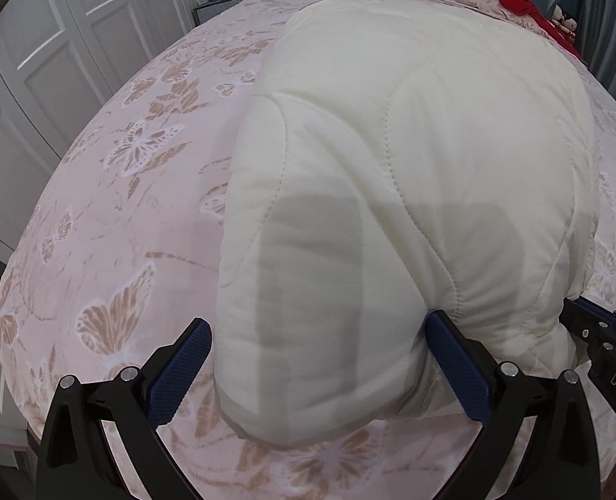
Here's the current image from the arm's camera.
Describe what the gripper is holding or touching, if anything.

One finger of the gripper is pressing against the cream quilted fabric.

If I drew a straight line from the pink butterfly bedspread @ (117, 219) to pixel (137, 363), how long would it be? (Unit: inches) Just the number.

5.5

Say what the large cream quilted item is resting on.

The cream quilted item is on a pink bedspread with a butterfly pattern.

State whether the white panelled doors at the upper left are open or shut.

They are shut.

